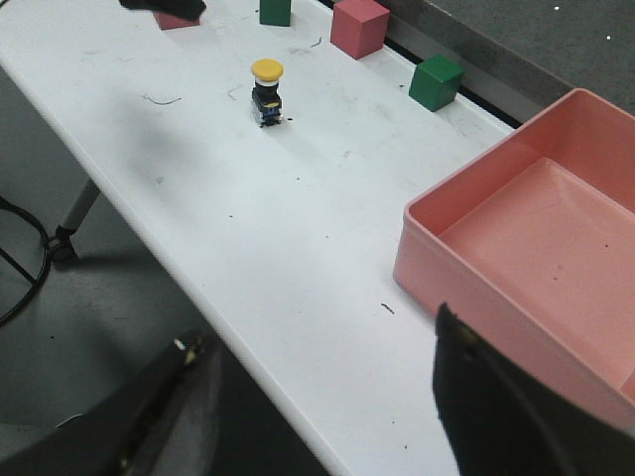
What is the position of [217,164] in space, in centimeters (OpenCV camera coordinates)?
(-11.5, -7.4, 58.2)

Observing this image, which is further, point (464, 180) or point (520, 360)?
point (464, 180)

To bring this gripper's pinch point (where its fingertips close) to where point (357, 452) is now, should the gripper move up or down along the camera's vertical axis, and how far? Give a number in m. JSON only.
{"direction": "down", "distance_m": 0.151}

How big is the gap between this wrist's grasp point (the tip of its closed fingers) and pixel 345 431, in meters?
0.322

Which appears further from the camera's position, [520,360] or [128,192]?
[128,192]

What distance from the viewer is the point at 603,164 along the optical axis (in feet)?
1.912

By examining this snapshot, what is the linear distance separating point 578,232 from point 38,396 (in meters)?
1.128

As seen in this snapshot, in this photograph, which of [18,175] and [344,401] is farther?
[18,175]

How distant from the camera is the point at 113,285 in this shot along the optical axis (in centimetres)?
128.8

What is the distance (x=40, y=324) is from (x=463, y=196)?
3.645 feet

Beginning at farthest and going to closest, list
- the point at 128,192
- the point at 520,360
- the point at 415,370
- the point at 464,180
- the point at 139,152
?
the point at 139,152 → the point at 128,192 → the point at 464,180 → the point at 415,370 → the point at 520,360

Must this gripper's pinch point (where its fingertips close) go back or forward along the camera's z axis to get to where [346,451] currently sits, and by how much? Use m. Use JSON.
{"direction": "forward", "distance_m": 0.281}

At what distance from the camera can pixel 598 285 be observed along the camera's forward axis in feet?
1.708

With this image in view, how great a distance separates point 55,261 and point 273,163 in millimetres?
979

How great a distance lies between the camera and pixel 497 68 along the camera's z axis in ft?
2.116

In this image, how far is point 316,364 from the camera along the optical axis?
440 mm

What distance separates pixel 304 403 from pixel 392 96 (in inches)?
17.74

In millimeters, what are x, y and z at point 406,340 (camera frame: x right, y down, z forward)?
(87, 108, 464)

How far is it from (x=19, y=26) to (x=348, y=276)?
607mm

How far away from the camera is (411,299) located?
1.615 feet

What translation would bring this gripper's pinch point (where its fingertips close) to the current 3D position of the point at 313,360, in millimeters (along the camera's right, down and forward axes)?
(-4, 89, 326)

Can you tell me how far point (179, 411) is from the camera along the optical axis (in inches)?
3.49

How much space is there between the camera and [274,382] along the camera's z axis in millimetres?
427

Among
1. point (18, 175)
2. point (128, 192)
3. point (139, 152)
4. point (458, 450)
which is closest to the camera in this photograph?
point (458, 450)

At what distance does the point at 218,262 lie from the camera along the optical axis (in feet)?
1.633

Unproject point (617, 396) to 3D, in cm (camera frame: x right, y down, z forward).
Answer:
(21.3, 11.9, 34.6)

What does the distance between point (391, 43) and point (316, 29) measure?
0.399 ft
